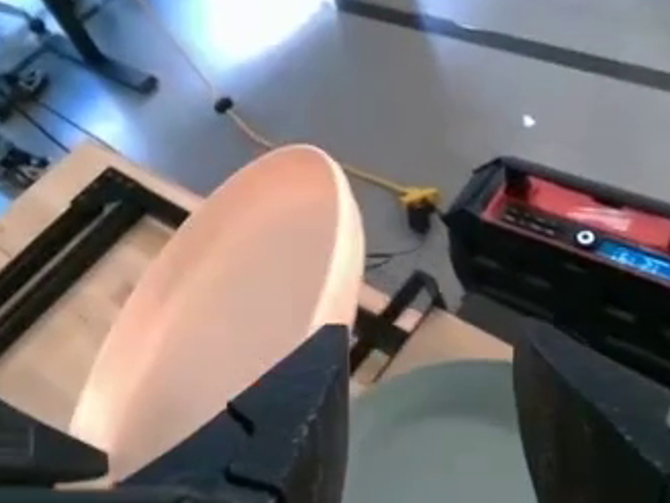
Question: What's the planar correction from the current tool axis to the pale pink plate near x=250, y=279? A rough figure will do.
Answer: The gripper should go 7 centimeters to the left and 7 centimeters down.

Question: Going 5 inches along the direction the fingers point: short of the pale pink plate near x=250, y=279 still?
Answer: yes

